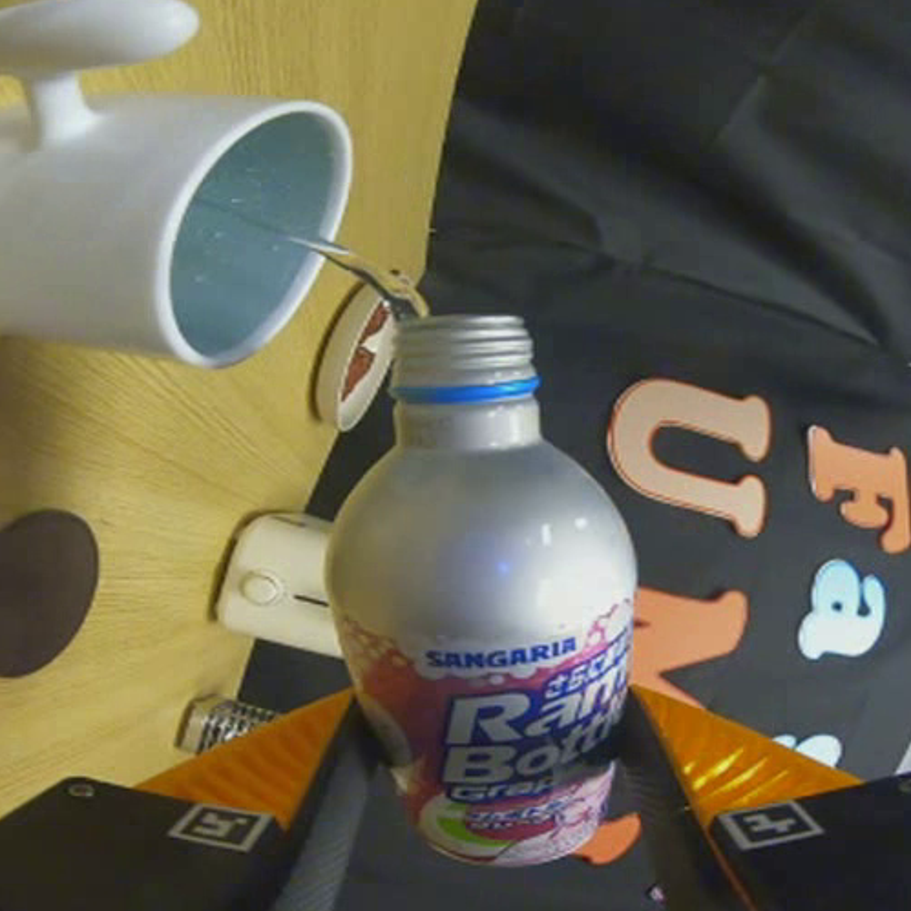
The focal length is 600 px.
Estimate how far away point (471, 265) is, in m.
0.824
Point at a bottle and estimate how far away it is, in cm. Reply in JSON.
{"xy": [477, 544], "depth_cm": 9.7}
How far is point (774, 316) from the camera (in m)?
0.865
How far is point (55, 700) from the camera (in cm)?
21.6
